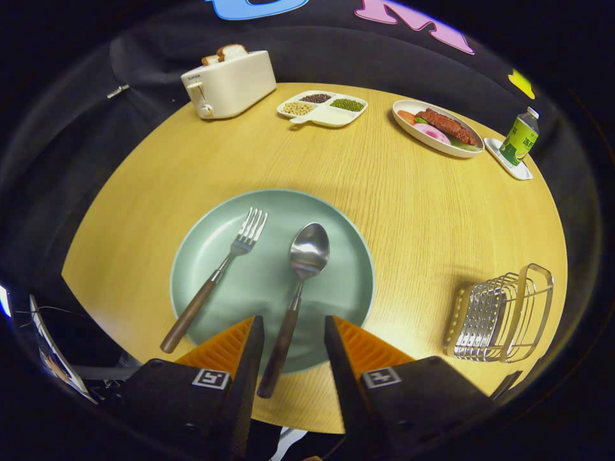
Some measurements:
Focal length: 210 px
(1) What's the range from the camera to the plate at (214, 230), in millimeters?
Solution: 231 mm.
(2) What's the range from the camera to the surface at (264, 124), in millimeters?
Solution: 358 mm.
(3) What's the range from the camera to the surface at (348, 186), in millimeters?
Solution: 265 mm.
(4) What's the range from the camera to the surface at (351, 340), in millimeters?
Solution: 108 mm.
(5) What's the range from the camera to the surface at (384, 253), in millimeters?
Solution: 216 mm.
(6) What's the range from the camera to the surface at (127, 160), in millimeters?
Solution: 376 mm.
